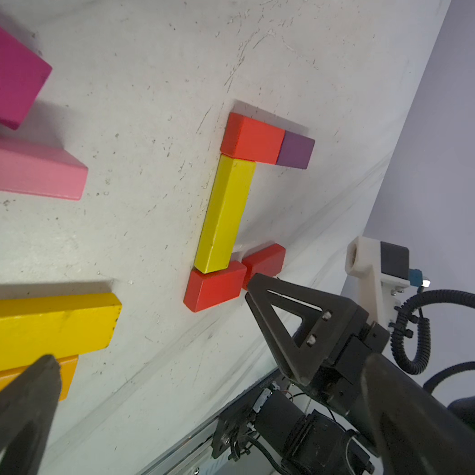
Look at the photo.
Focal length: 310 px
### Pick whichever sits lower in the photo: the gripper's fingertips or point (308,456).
In the photo, point (308,456) appears lower than the gripper's fingertips.

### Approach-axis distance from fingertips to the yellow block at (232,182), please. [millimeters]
That'd be 149 millimetres.

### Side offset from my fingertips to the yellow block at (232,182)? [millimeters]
Probably 13 millimetres right.

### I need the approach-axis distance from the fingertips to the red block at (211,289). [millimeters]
136 millimetres forward.

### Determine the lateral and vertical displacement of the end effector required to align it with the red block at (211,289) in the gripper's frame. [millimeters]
It's 3 millimetres left and 91 millimetres down in the gripper's frame.

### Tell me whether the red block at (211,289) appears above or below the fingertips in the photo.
In the photo, the red block at (211,289) is above the fingertips.

